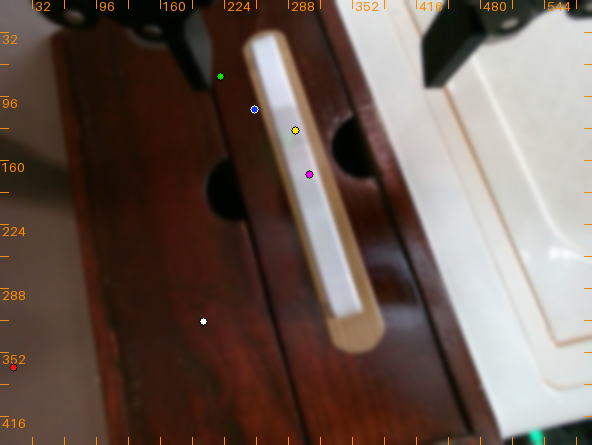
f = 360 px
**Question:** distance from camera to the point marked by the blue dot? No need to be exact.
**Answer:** 230mm

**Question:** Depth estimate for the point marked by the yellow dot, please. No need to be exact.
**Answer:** 189mm

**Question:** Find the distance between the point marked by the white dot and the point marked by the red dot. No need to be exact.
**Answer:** 90mm

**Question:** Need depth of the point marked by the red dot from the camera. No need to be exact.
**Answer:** 169mm

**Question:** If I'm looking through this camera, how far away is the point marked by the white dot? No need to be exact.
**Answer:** 210mm

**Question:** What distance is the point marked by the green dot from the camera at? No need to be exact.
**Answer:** 239mm

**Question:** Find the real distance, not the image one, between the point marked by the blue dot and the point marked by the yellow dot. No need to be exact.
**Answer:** 53mm

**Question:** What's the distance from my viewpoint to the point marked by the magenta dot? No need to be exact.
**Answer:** 183mm

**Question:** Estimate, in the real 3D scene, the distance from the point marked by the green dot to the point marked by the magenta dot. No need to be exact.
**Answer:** 108mm

